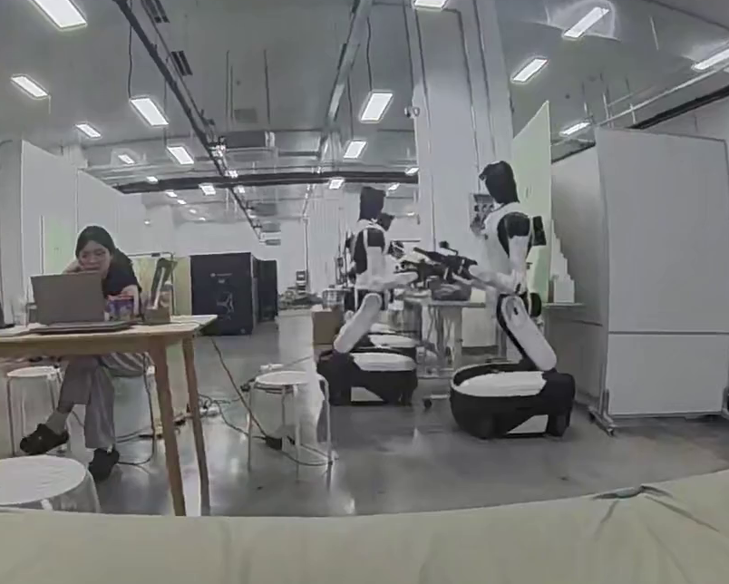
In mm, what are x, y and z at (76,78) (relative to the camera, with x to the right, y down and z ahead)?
(-4161, -3398, 6603)

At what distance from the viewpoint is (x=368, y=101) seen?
669.4 cm

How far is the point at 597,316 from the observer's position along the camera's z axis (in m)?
3.049

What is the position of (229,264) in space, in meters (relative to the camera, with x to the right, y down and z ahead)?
(-2.048, -0.445, 7.738)

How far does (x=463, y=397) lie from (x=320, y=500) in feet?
3.735

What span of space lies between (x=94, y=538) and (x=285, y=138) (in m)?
8.363

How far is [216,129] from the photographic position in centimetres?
828.2

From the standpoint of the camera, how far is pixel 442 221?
5825mm

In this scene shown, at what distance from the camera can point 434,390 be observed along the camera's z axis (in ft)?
12.253

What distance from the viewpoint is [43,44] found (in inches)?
231.38

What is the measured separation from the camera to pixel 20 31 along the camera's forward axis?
552.3 cm

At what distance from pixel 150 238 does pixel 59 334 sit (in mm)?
7197

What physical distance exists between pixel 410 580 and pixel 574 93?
8288 mm

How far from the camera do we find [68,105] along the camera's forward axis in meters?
6.972

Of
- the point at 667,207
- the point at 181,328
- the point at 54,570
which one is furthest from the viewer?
the point at 667,207

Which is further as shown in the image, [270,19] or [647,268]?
[270,19]

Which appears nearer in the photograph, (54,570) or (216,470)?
(54,570)

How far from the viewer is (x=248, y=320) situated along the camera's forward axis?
773.3 cm

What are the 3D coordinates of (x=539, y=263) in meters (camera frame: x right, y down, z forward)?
(1.119, -0.195, 3.226)

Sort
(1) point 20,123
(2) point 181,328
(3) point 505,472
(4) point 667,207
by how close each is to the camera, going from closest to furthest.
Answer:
(2) point 181,328, (3) point 505,472, (4) point 667,207, (1) point 20,123

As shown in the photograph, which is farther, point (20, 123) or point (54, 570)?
point (20, 123)

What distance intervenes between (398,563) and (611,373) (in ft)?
8.726

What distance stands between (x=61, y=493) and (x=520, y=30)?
24.627 ft
